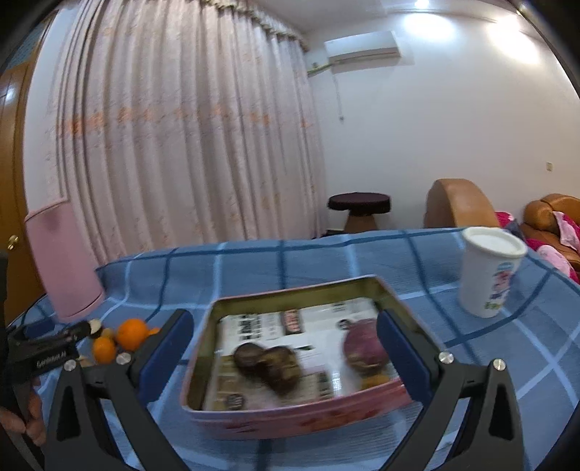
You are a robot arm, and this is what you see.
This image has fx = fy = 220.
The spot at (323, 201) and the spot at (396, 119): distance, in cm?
About 129.0 centimetres, straight-line.
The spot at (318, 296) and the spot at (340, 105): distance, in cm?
About 252.9 centimetres, straight-line.
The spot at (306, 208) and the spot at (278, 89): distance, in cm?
About 124.3 centimetres, straight-line.
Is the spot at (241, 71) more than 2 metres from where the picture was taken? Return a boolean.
False
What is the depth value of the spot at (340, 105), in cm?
I'd say 206.9 centimetres.
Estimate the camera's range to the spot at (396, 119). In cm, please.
The depth is 183.3 centimetres.
